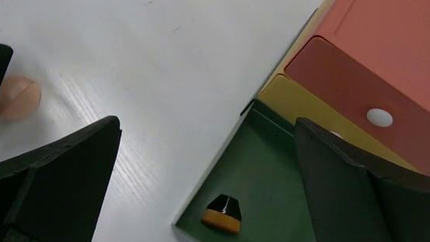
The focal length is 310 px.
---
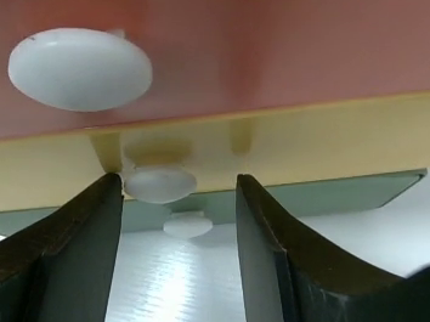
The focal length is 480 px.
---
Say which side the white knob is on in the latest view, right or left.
left
